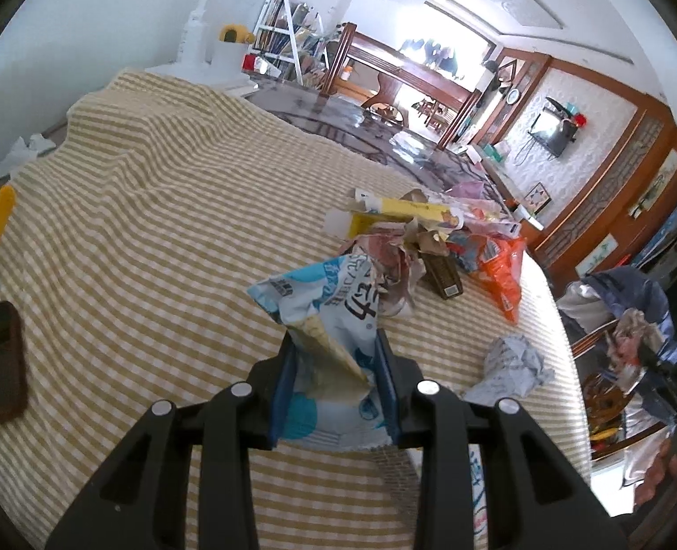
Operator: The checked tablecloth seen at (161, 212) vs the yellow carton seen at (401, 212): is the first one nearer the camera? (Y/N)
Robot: Y
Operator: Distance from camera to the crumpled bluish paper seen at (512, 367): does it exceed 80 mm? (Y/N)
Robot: Y
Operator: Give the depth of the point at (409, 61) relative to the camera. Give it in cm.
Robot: approximately 55 cm
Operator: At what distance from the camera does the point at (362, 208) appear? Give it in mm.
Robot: approximately 228 mm
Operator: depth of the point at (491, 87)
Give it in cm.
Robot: approximately 345 cm
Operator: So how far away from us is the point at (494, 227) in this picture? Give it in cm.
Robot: approximately 30 cm
